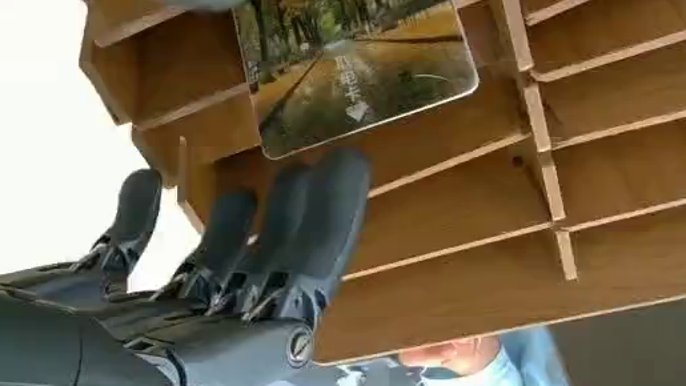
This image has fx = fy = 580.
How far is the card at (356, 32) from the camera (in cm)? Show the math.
True size ~ 5.4 cm
Opposite edges: (246, 69), (450, 1)
Size in pixels = sqrt((450 - 246)**2 + (69 - 1)**2) = 215 px
Distance = focal length * true size / size in pixels = 580 * 5.4 / 215 = 14.6 cm
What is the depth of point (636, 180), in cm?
16.7
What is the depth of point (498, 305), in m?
0.194
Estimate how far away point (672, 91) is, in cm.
14.8
